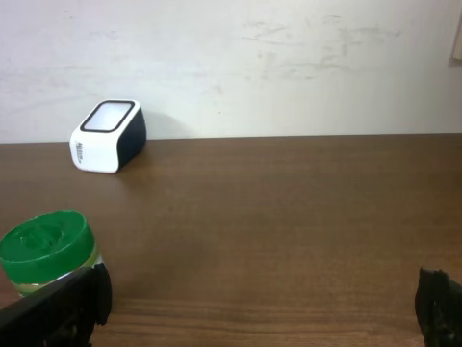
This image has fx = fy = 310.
Q1. right shift needed to reach the green container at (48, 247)? Format: JSON
A1. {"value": false}

Q2. how much further does the gripper need to advance to be level with the green container
In centimeters, please. Round it. Format: JSON
A2. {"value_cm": 12}

